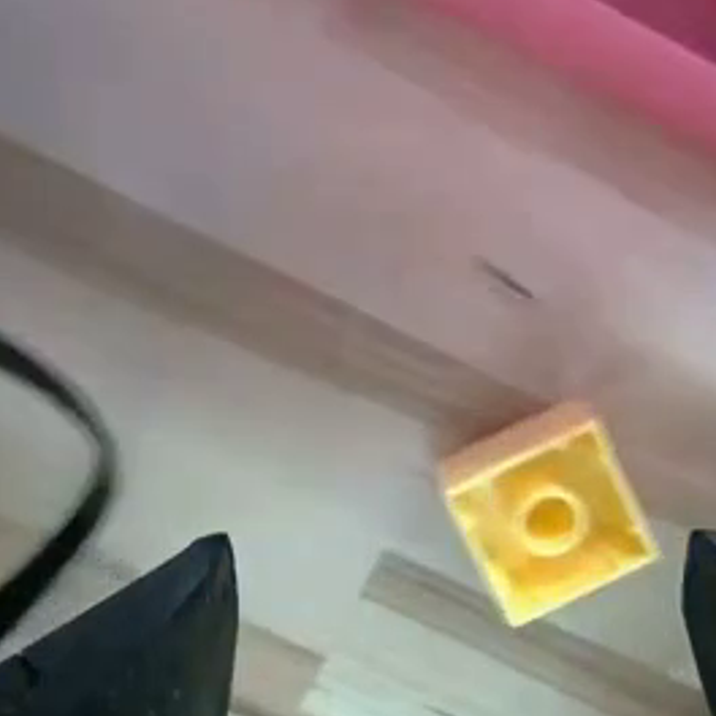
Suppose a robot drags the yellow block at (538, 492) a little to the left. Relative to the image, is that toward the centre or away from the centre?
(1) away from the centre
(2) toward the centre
2
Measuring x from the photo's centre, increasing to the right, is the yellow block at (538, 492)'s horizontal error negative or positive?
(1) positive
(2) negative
1
